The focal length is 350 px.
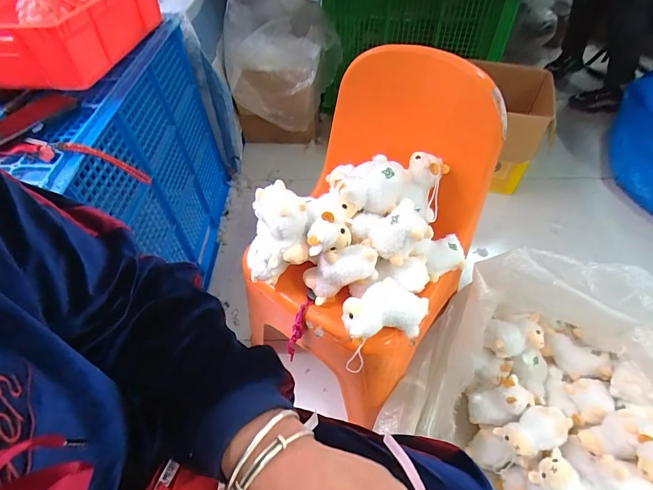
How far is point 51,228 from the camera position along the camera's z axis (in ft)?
0.790

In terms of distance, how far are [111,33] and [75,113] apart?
0.600 feet

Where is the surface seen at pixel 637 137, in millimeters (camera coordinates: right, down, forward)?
(1028, -354, 1168)

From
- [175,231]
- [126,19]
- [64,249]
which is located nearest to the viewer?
[64,249]

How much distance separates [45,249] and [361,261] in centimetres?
37.1

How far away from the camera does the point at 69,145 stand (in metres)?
0.494

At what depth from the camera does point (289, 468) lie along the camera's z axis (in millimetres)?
212

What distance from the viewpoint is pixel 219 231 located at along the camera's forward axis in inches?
42.00

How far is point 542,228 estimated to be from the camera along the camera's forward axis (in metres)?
1.120

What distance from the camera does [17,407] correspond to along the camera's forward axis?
0.632 ft

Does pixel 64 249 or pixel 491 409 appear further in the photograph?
pixel 491 409

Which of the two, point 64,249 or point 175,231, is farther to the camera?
point 175,231

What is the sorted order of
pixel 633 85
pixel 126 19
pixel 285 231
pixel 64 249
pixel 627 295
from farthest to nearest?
pixel 633 85
pixel 126 19
pixel 627 295
pixel 285 231
pixel 64 249

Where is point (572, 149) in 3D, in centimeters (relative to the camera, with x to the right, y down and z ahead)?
(94.7, -36.9, 135.8)

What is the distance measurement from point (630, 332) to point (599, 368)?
0.529 feet

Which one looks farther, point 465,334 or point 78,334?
point 465,334

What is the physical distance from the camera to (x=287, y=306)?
1.959ft

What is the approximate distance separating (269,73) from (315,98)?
0.160 meters

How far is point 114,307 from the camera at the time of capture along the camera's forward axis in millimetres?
280

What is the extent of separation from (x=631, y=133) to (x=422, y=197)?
1130 mm

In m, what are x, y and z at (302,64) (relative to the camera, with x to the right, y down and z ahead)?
(-0.071, -0.533, 1.043)

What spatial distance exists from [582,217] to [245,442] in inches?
49.10

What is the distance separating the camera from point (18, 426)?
0.190 metres
